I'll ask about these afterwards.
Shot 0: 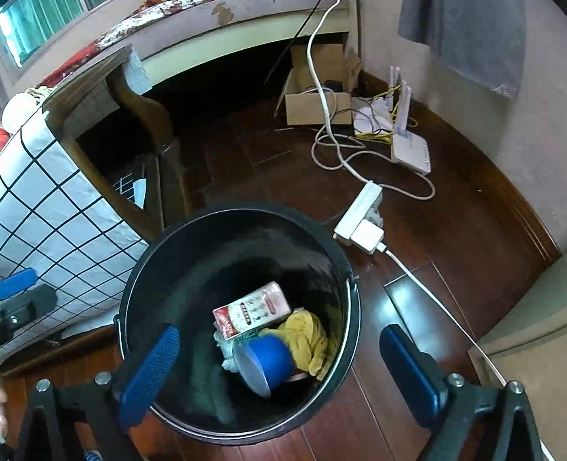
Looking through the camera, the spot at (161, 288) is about 10.7 inches away.
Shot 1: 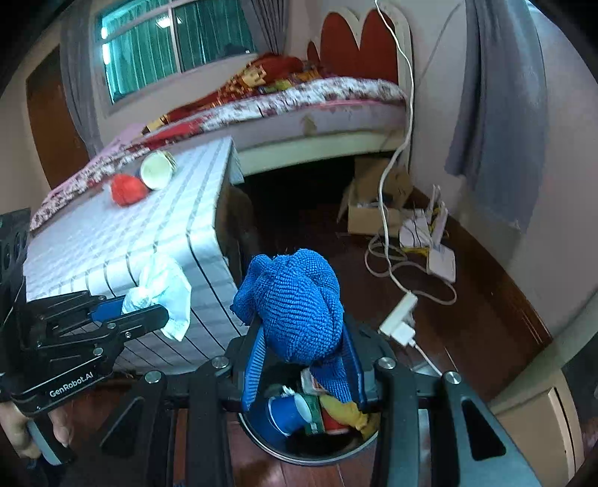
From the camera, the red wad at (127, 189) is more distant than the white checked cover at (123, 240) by 3.0 inches.
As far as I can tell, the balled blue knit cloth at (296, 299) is 3.9 inches from the camera.
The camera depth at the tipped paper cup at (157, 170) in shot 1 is 14.5 inches.
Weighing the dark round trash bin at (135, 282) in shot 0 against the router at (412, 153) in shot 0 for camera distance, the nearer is the dark round trash bin.
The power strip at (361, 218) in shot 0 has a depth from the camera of 17.6 inches.
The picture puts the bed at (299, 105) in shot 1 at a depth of 26.0 inches.
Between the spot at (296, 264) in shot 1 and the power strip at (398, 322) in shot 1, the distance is 19.7 inches.
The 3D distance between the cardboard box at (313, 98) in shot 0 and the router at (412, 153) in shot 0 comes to 12.5 inches.
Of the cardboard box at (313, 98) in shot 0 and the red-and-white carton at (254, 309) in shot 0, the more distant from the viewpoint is the cardboard box.
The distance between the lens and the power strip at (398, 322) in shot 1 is 20.5 inches.
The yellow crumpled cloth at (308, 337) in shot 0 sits 12.1 inches from the camera.
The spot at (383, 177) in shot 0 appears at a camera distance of 22.5 inches.
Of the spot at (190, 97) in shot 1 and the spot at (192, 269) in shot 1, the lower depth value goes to the spot at (192, 269) in shot 1.
